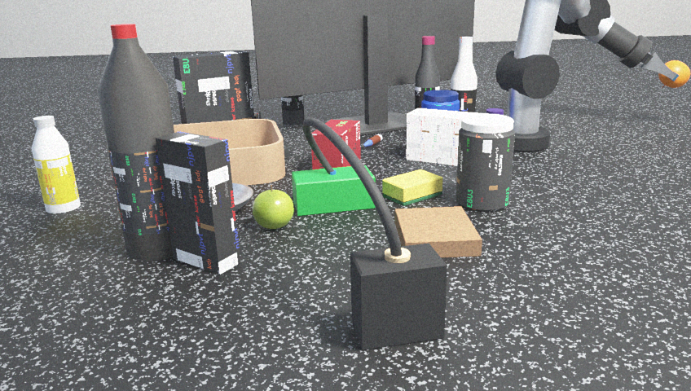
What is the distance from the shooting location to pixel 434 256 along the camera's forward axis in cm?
56.9

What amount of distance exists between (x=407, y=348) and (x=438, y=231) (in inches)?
9.45

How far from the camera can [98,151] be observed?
1316 millimetres

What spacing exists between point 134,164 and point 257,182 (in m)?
0.357

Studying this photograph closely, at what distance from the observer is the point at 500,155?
86.7 cm

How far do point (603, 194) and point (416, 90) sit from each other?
541 millimetres

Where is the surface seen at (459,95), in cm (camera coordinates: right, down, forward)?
(26.5, -23.3, 130.3)

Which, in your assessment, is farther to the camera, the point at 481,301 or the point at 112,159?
the point at 112,159

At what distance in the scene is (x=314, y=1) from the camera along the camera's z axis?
1316 millimetres

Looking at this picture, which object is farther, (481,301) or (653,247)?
(653,247)

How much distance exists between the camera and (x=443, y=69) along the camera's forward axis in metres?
1.518

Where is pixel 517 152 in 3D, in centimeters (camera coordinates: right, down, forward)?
(37.2, -9.3, 121.3)

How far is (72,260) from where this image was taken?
78.3 centimetres

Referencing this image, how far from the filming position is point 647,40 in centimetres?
131.1

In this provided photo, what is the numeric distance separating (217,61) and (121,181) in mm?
666

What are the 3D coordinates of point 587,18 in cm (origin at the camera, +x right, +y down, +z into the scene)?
(55.9, -40.8, 128.9)

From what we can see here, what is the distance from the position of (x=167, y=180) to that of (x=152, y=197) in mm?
36

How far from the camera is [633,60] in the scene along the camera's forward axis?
4.326 feet

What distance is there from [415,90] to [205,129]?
509 millimetres

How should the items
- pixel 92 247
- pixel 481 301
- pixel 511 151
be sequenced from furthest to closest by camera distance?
pixel 511 151
pixel 92 247
pixel 481 301

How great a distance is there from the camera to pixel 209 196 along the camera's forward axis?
69.3 cm

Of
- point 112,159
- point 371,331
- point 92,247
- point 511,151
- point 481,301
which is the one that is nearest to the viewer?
point 371,331

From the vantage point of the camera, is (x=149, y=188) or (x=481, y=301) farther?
(x=149, y=188)
